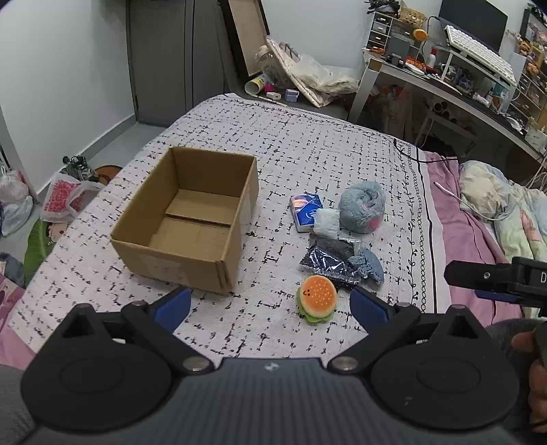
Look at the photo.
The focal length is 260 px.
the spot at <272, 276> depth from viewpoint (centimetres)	34.3
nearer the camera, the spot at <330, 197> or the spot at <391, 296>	spot at <391, 296>
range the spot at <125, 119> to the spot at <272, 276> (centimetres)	159.2
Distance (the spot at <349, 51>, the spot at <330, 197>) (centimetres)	86.1
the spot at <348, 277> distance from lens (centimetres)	31.4
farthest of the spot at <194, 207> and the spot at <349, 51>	spot at <349, 51>
